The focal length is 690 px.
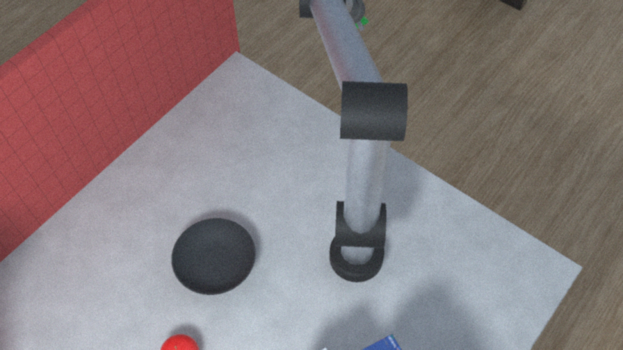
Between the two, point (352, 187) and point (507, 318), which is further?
point (507, 318)

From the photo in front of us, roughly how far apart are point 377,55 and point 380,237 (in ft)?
5.011

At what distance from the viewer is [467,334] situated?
120.1 cm

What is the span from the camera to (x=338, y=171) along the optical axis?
54.28 inches

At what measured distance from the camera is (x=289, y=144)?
4.639ft

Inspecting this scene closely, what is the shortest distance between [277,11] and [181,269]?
1.637 metres

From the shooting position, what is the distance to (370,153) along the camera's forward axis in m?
0.929

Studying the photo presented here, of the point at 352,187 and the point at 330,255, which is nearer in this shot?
the point at 352,187

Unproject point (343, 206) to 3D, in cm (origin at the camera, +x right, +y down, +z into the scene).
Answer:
(5.4, 5.3, 114.0)

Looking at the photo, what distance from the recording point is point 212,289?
48.60 inches

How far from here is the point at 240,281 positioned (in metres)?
1.227

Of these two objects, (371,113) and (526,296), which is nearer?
(371,113)

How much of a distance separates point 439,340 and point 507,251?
0.223 metres

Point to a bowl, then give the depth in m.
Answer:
(213, 256), 1.278 m

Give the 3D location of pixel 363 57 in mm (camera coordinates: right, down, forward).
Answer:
(73, -165, 965)

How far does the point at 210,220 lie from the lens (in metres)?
1.281

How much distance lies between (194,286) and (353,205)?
36.0cm

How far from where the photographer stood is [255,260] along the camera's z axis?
1.278 m
